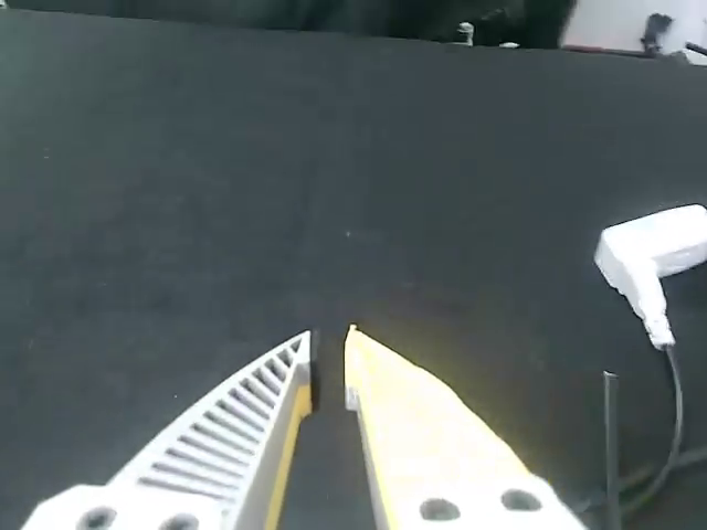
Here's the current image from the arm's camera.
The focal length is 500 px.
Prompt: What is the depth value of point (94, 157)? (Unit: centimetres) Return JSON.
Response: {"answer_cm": 31.2}

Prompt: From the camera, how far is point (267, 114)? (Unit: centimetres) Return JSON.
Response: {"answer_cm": 33.9}

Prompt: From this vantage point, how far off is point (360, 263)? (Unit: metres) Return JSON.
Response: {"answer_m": 0.263}

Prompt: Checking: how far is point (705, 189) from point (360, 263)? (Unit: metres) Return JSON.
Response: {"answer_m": 0.212}

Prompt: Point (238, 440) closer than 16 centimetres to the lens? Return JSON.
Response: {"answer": true}

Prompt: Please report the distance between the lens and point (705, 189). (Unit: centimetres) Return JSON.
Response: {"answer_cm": 29.6}

